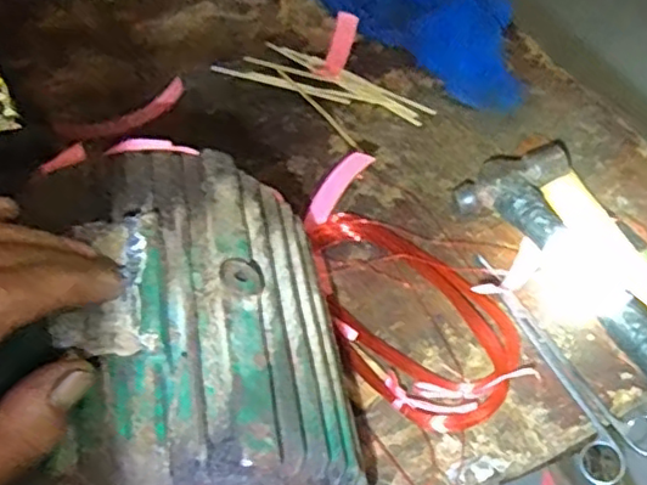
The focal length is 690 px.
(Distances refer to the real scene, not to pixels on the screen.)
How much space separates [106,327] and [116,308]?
11 millimetres

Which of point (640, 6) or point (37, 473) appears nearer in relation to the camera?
point (37, 473)

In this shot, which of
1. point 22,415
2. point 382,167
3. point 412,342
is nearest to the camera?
point 22,415

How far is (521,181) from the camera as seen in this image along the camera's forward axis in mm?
574

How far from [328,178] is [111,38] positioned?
0.389 m

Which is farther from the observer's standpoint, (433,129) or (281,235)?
(433,129)

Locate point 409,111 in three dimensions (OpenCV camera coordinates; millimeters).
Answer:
(90, -128, 707)

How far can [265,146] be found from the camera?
69.1cm

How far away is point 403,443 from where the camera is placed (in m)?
0.463

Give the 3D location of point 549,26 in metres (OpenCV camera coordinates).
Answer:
(0.637, -0.598, 1.939)

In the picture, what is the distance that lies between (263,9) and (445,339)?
19.19 inches

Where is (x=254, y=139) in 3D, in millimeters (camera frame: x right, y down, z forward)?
(-59, -94, 699)

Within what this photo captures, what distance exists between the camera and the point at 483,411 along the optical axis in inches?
17.82

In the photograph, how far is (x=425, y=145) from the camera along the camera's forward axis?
2.215 ft

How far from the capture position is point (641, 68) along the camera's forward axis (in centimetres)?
177.5

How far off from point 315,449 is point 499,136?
1.457 feet

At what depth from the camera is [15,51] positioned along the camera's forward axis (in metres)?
0.862

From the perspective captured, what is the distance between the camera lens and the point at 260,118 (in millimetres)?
723

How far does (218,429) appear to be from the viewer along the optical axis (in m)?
0.299

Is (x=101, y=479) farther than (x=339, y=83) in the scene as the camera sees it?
No

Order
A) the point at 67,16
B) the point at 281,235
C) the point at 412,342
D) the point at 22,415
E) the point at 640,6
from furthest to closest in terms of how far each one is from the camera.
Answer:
the point at 640,6 > the point at 67,16 > the point at 412,342 > the point at 281,235 > the point at 22,415

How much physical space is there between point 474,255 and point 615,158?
0.181 m

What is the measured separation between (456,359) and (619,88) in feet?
5.200
